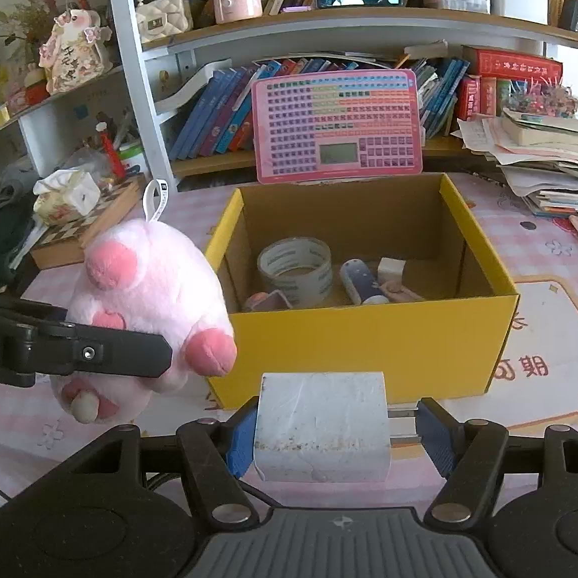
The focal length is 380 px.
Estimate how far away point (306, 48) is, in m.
0.707
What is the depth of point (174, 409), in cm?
32.5
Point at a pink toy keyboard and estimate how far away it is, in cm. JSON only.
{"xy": [337, 124], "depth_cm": 63.7}
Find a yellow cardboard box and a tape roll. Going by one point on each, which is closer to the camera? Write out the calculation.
Yellow cardboard box: at (440, 347), depth ≈ 26.5 cm
Tape roll: at (290, 254), depth ≈ 44.8 cm
Depths: 26.5 < 44.8
Closer: yellow cardboard box
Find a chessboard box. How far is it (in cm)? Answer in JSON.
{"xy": [62, 245], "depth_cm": 52.2}
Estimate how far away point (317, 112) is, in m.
0.629
